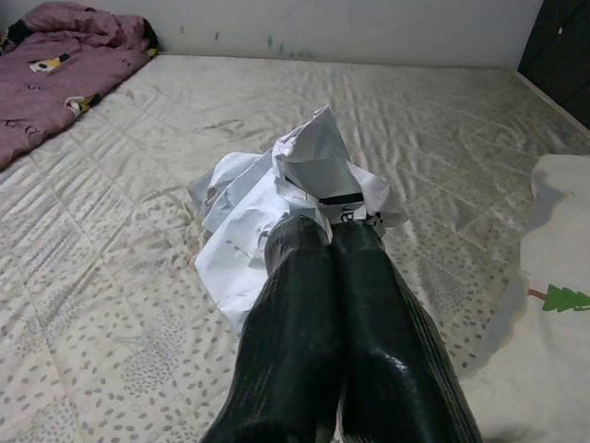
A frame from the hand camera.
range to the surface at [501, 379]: 0.35 m
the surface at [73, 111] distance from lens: 0.93 m
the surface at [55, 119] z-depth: 0.88 m
